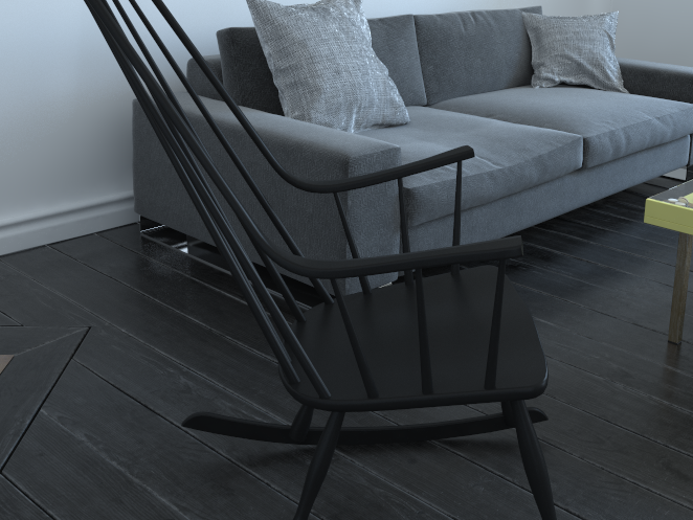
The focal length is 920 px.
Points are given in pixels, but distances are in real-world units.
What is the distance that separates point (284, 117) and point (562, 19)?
1841 mm

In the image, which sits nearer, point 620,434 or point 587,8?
point 620,434

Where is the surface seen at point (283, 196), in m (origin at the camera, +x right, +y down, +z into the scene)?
(-0.18, -0.18, 2.62)

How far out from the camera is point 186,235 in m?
3.23

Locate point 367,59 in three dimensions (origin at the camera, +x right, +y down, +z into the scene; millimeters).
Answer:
(71, -674, 3049)

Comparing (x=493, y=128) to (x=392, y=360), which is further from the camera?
(x=493, y=128)

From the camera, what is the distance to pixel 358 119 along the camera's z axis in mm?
3040

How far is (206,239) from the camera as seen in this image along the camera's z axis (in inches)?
116

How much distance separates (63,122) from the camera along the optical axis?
3074mm

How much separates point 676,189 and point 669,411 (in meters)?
8.94

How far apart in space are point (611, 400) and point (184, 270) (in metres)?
1.38

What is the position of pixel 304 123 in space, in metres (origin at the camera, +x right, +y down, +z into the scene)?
(-0.13, -0.40, 2.73)

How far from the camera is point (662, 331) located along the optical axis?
257 cm

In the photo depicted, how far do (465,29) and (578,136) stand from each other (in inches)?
35.1

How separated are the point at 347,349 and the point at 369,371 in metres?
0.19

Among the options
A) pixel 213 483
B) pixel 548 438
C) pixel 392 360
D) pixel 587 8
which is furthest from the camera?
pixel 587 8

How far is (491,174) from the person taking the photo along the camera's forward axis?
2.86m

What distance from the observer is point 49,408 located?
7.12ft

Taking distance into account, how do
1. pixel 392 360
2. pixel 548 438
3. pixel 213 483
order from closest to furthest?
pixel 392 360 → pixel 213 483 → pixel 548 438

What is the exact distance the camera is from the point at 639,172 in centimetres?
363

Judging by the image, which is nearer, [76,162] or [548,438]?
[548,438]

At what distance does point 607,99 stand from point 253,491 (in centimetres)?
248

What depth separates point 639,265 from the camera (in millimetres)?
3051
